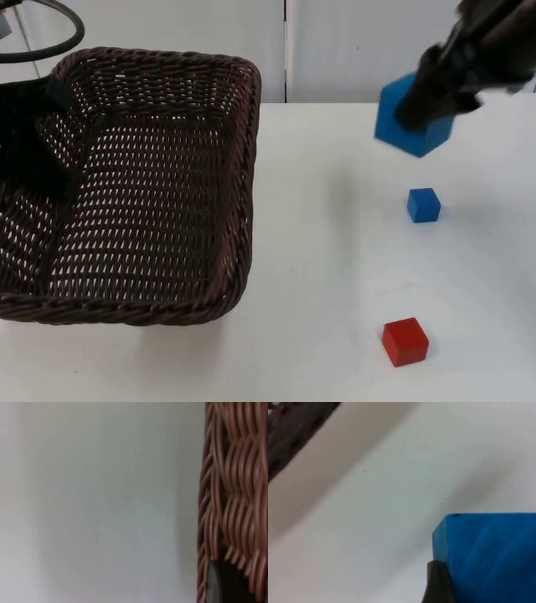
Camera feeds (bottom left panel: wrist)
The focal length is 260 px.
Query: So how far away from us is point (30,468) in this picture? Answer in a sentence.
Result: The camera depth at point (30,468) is 21.8 centimeters.
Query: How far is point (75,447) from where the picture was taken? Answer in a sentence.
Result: Measured from the camera, point (75,447) is 23.2 centimeters away.
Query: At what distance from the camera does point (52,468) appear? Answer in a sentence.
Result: Point (52,468) is at a depth of 22.5 centimeters.
